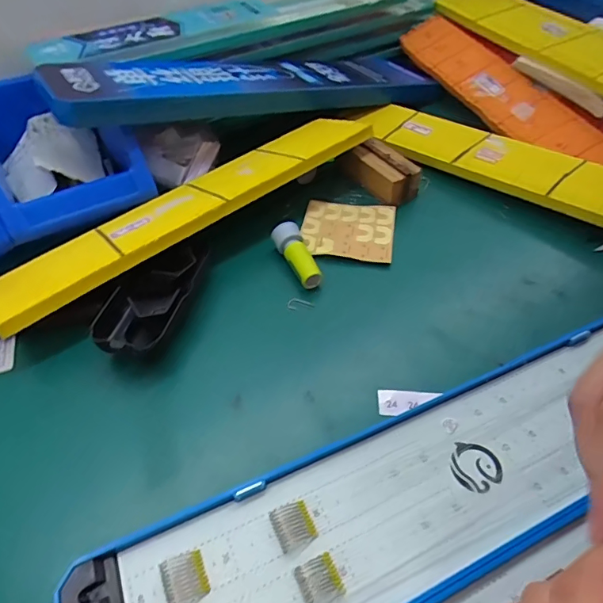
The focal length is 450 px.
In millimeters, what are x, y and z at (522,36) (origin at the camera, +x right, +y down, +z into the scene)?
(267, -320, 544)

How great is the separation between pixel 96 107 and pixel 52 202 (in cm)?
8.6

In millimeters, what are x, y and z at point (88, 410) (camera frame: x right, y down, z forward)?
(-145, 74, 312)

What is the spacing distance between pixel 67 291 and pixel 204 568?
7.79 inches

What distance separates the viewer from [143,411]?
312 millimetres

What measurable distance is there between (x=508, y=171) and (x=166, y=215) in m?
0.318

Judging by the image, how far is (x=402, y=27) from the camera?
63.7cm

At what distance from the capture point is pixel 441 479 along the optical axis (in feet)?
0.861

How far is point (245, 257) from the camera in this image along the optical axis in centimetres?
40.6

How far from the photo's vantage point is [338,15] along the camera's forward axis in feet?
1.899

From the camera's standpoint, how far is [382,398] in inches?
12.01

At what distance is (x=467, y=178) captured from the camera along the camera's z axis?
1.507ft

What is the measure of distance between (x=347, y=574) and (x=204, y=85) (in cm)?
41.1

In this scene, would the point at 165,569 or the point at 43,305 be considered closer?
the point at 165,569

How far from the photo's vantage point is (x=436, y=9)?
0.651m

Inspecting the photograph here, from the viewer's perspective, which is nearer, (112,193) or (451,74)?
(112,193)

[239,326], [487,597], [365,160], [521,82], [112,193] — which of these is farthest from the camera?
[521,82]

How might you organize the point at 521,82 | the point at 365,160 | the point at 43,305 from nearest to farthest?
the point at 43,305, the point at 365,160, the point at 521,82

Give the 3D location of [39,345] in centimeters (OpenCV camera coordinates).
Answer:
(-19.0, 3.2, 33.2)

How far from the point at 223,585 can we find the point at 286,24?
568 millimetres

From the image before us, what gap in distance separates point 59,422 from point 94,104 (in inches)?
9.56

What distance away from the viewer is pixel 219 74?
0.453 metres

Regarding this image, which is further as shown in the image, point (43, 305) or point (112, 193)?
point (112, 193)
